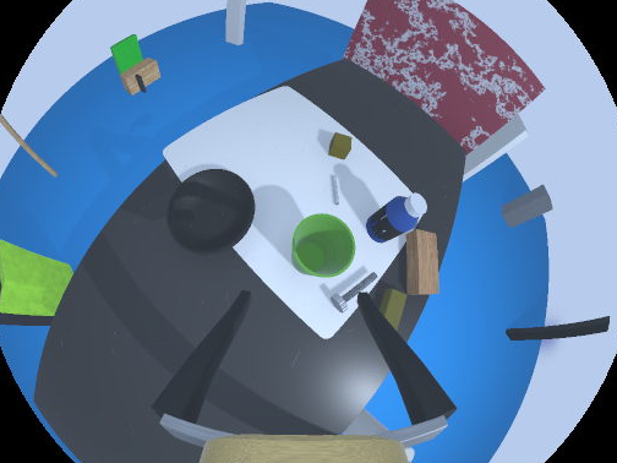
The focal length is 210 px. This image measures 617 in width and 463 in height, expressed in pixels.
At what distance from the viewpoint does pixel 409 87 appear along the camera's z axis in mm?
497

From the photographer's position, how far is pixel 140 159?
1066 mm

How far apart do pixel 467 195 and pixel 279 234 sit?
2.243 meters

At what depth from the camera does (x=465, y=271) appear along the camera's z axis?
1393mm

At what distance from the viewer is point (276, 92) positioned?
394mm

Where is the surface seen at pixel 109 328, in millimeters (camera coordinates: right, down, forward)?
(-314, 154, 189)

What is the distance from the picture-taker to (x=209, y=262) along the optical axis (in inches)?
10.41

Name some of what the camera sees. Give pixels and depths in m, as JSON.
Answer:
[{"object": "cup", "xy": [322, 246], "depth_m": 0.294}, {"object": "block", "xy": [393, 306], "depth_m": 0.281}, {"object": "bottle", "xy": [396, 217], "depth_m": 0.260}, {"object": "bolt", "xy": [351, 293], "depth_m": 0.276}, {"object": "bowl", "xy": [211, 211], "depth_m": 0.281}]

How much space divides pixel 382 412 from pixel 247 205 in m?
1.496

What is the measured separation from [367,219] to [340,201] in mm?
55

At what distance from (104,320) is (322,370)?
1.168ft

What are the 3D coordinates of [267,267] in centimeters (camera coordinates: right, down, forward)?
(-5.7, 5.0, 28.0)

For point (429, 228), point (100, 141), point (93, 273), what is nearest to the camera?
point (93, 273)

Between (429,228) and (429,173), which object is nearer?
(429,228)

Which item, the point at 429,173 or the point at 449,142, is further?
the point at 449,142

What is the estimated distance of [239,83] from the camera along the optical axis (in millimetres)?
1465

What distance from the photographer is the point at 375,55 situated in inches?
18.54

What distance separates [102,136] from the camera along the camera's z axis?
3.355 ft
